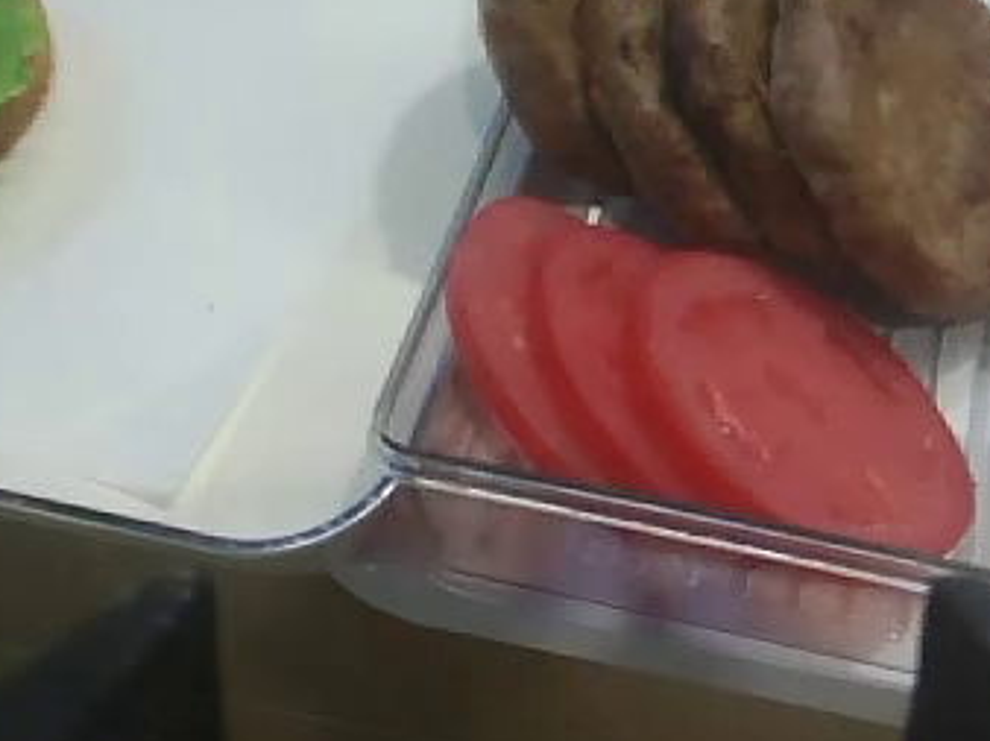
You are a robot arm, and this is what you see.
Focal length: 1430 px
Operator: Counting pixel columns from the left edge, does the tomato slice located at <809, 429> come before the middle column?
Robot: no
Operator: If a hook dragged the tomato slice located at <809, 429> horizontally until it reached the nearer side edge of the picture, would it move right or left?
Robot: right
